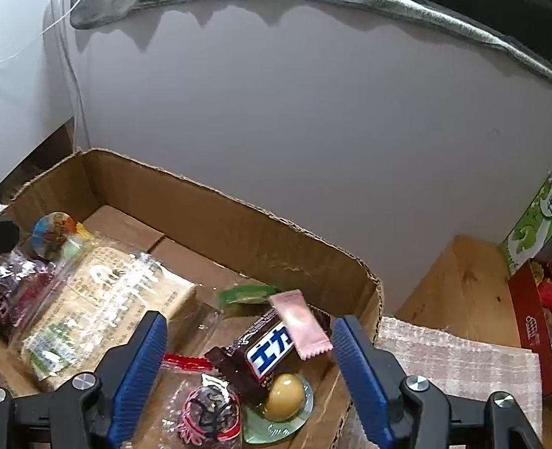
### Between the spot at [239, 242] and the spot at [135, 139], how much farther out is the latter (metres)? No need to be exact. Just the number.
0.45

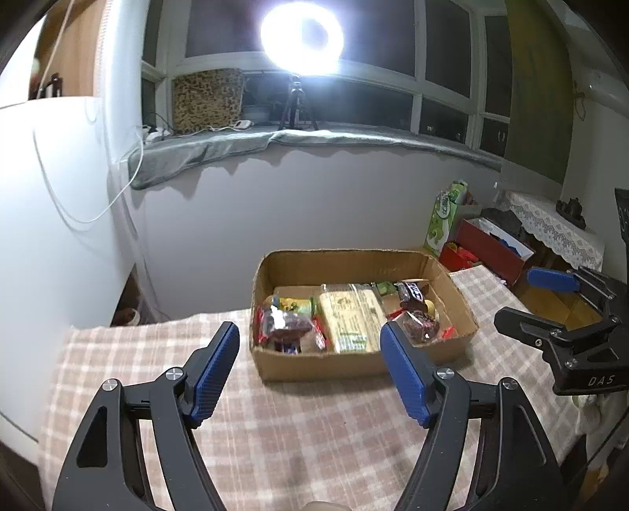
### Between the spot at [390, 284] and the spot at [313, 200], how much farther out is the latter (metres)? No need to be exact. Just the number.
0.35

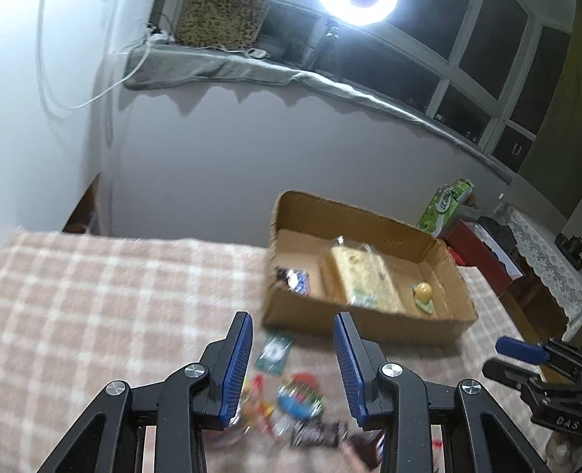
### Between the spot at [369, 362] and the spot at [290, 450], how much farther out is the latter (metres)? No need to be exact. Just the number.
0.08

